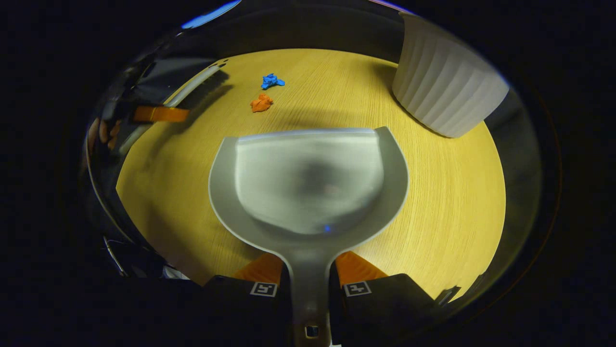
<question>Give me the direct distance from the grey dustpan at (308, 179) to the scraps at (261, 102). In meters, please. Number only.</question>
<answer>0.164</answer>
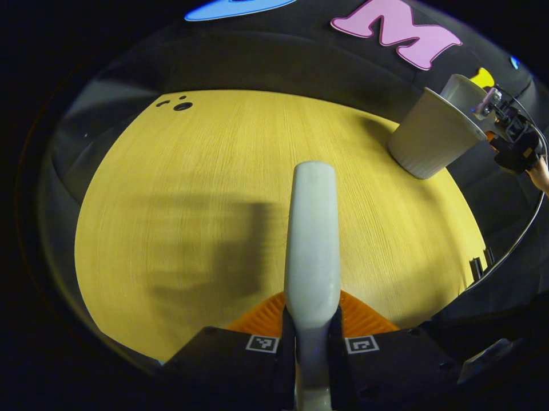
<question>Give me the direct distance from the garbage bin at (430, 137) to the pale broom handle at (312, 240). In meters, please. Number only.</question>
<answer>0.410</answer>
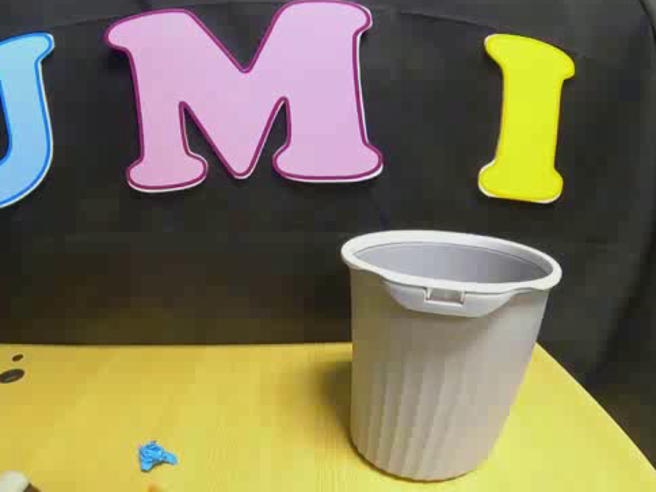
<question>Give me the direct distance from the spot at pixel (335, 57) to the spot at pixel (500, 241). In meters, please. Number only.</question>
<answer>0.355</answer>
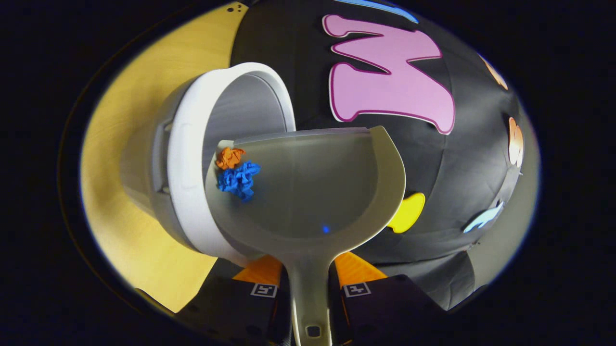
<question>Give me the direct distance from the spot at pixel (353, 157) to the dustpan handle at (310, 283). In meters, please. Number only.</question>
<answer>0.144</answer>
